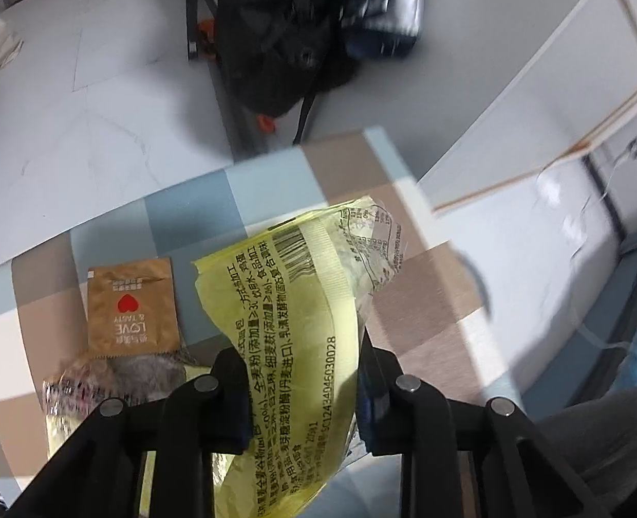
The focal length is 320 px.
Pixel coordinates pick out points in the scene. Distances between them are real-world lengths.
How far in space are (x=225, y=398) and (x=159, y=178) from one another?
692 millimetres

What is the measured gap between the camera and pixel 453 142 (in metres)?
0.294

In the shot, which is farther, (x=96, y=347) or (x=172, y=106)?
(x=172, y=106)

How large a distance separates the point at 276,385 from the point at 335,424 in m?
0.021

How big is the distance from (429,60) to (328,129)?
248mm

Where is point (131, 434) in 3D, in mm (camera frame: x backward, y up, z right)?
(-61, -45, -47)

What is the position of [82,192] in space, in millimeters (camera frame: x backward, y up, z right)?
(-579, 152, -552)

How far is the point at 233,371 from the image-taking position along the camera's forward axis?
0.084 m

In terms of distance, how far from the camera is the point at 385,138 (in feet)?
0.882

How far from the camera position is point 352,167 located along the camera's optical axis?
9.80 inches

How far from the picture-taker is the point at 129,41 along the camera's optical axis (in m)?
0.739

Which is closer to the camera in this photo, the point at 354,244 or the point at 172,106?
the point at 354,244

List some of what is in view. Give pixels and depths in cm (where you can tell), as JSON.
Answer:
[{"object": "checked table", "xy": [428, 287], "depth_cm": 23.5}, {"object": "red heart", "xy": [131, 307], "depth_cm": 17.5}, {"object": "yellow printed wrapper", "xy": [305, 307], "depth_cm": 8.8}, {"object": "crumpled clear wrapper", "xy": [110, 374]}]

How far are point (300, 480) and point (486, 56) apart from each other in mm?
316

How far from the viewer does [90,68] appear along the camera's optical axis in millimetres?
678

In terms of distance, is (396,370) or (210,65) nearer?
(396,370)

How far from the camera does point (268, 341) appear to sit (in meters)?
0.085

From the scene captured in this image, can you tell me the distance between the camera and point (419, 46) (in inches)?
10.42
